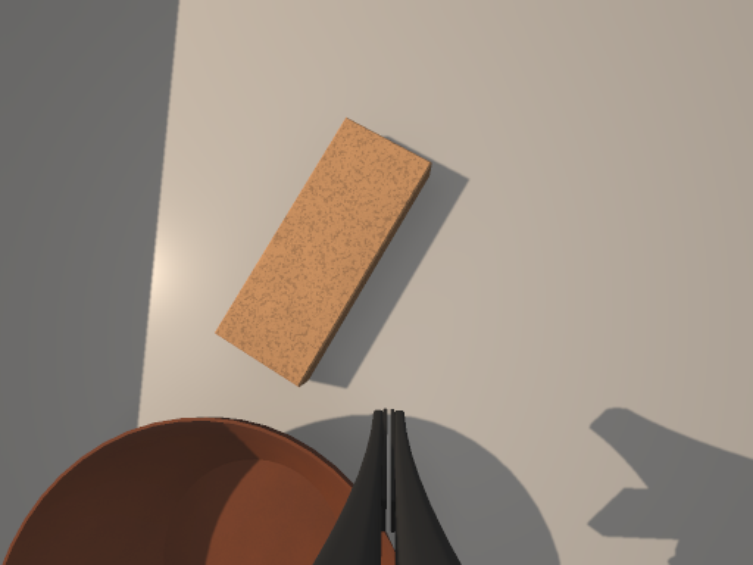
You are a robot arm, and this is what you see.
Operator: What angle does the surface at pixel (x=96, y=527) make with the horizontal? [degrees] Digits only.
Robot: 54
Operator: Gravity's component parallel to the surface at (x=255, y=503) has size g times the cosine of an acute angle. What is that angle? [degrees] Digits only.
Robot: 90
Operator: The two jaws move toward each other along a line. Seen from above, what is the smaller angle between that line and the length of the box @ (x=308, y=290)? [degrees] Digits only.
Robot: 60
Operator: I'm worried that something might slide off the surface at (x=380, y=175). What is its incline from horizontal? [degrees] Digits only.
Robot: 0
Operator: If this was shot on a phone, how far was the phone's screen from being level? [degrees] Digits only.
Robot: 7
